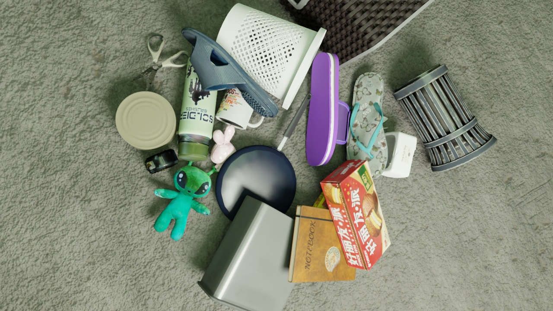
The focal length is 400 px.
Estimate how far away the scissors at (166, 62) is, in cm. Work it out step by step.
Edges: (161, 35), (132, 80)
Physical span across the line of sight ~ 12.2 cm
Span in the image = sqrt((161 - 132)**2 + (80 - 35)**2) = 54 px
Depth = focal length * physical span / span in the image = 400 * 12.2 / 54 = 90.4 cm
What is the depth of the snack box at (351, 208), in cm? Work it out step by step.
Edges: (341, 165), (371, 267)
Physical span across the line of sight ~ 25.1 cm
Span in the image = sqrt((371 - 341)**2 + (267 - 165)**2) = 106 px
Depth = focal length * physical span / span in the image = 400 * 25.1 / 106 = 94.7 cm
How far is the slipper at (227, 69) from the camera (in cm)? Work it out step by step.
Edges: (182, 28), (271, 117)
Physical span across the line of sight ~ 26.4 cm
Span in the image = sqrt((271 - 182)**2 + (117 - 28)**2) = 126 px
Depth = focal length * physical span / span in the image = 400 * 26.4 / 126 = 83.8 cm
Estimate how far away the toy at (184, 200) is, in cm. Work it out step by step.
Edges: (153, 226), (216, 171)
Physical span across the line of sight ~ 19.1 cm
Span in the image = sqrt((216 - 153)**2 + (226 - 171)**2) = 84 px
Depth = focal length * physical span / span in the image = 400 * 19.1 / 84 = 91.0 cm
